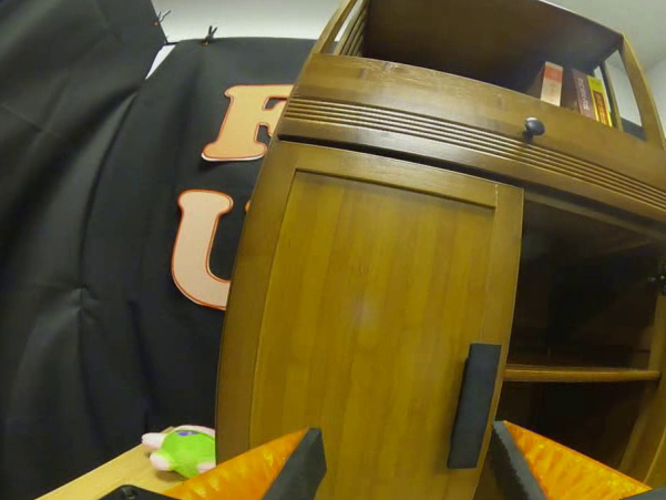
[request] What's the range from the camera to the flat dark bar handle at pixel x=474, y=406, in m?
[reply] Looks like 0.213 meters.
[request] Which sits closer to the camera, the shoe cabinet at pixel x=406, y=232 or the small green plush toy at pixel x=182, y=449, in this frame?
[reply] The shoe cabinet is closer.
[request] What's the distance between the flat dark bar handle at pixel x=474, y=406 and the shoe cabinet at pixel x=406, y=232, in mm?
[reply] 152 millimeters
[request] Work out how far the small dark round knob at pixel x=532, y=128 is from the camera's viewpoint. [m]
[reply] Somewhere near 0.251 meters.
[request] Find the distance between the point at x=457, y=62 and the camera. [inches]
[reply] It's 26.7 inches away.
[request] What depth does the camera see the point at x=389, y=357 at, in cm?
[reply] That's 23.4 centimeters.
